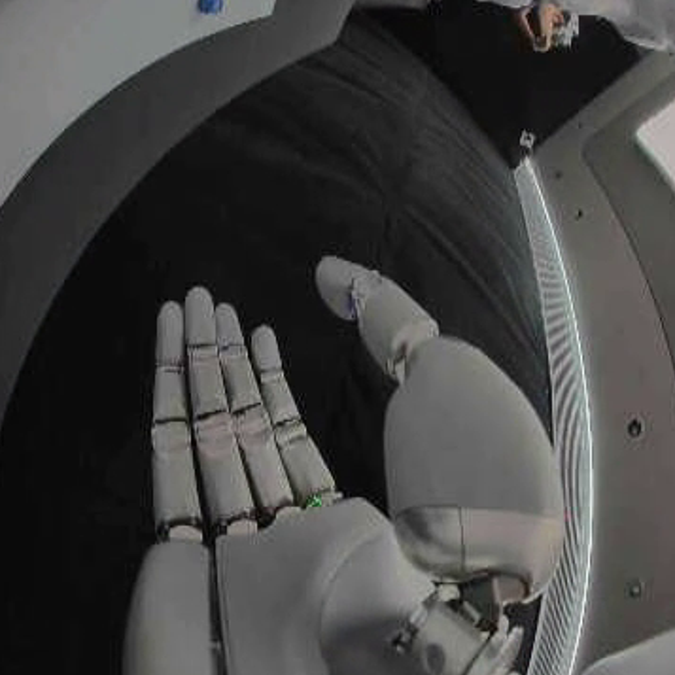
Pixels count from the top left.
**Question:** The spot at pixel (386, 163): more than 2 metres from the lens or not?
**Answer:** no

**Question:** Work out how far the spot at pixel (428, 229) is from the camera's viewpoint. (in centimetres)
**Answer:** It's roughly 110.7 centimetres from the lens.

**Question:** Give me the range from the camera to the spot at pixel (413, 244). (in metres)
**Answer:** It's roughly 1.033 metres from the lens.

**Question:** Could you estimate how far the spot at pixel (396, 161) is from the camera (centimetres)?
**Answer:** 115.3 centimetres from the camera.

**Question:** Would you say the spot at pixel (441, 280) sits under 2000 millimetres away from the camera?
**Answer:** yes

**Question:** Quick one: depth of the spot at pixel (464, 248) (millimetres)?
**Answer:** 1205 millimetres, roughly.

